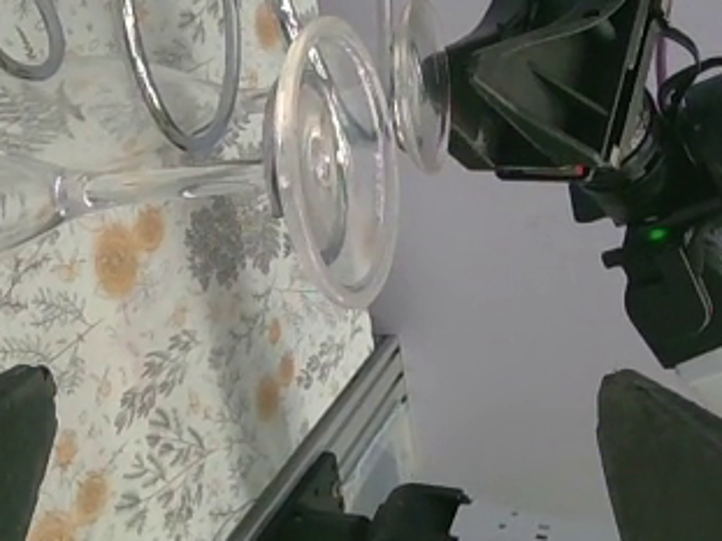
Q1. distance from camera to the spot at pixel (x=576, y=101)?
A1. Roughly 15.1 inches.

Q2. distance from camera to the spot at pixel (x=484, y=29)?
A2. Roughly 16.4 inches.

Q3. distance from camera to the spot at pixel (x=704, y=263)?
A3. Roughly 18.8 inches.

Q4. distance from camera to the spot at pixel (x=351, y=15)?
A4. Roughly 34.0 inches.

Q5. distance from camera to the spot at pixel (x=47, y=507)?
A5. Roughly 19.4 inches.

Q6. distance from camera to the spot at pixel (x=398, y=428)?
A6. Roughly 39.8 inches.

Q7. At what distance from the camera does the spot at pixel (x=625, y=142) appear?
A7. Roughly 15.6 inches.

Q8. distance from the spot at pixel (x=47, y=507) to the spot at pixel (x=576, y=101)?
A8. Roughly 13.8 inches.

